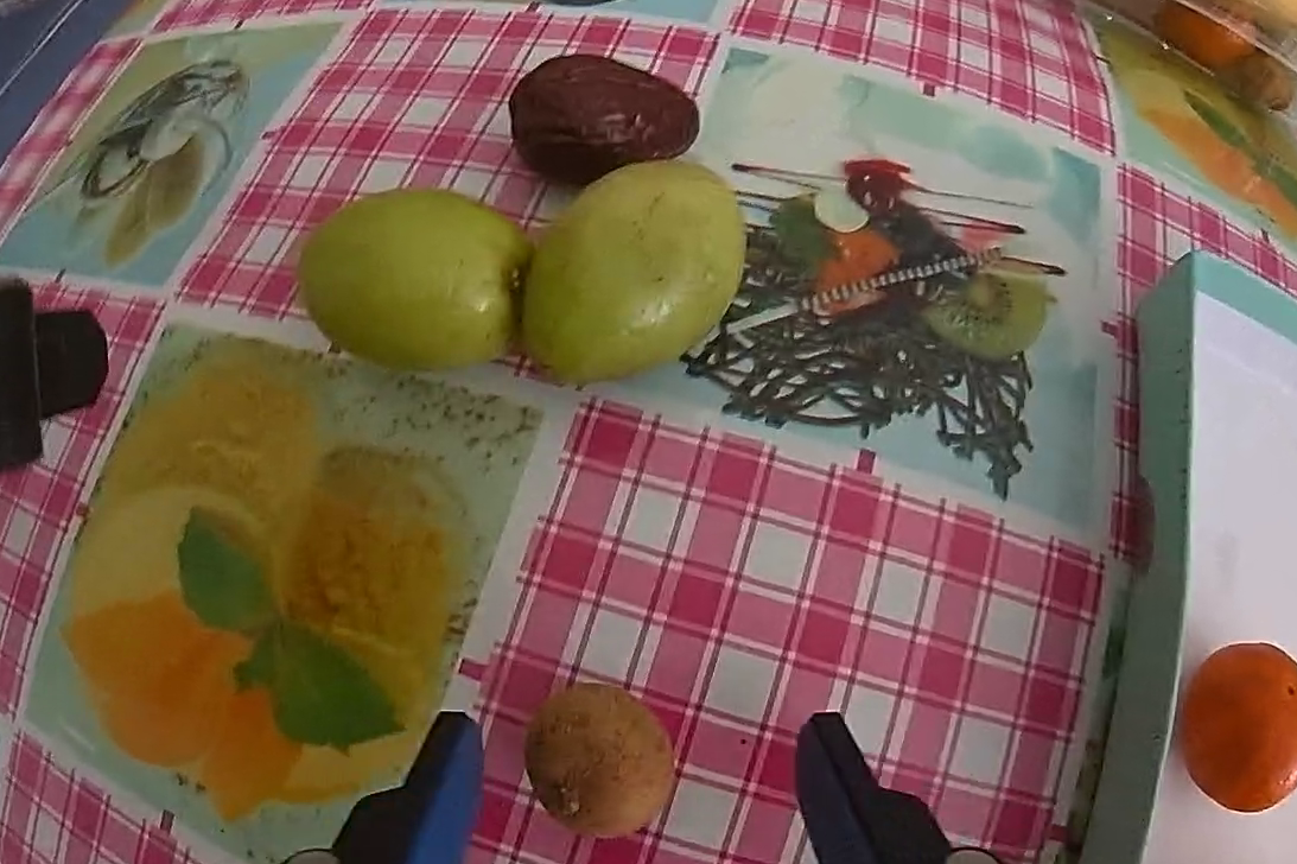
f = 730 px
distance camera to the checked tablecloth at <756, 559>	5.7 inches.
required jaw opening for the small brown round fruit at <598, 761>	1.1 inches.
distance from the checked tablecloth to the dark wrinkled fruit at <602, 116>	4.1 inches.
